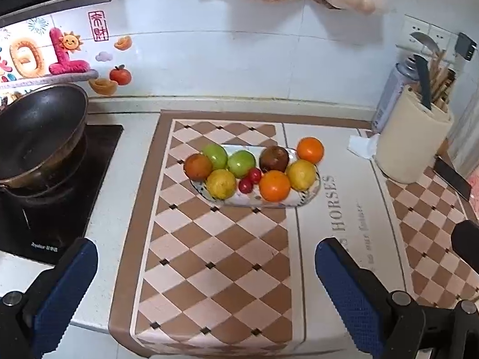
In a left-to-right scan of the image, is the pan at pixel (26, 149) met after or before the midpoint?
A) before
B) after
Answer: A) before
If a finger tracing straight across the picture must touch the small round fruit at pixel (274, 186) before the phone, does it start from the right or left?
A) left
B) right
Answer: A) left
If a tape measure were stretched from the small round fruit at pixel (274, 186) to the phone, which way would it unroll in the image, left or right?
A) left
B) right
Answer: B) right
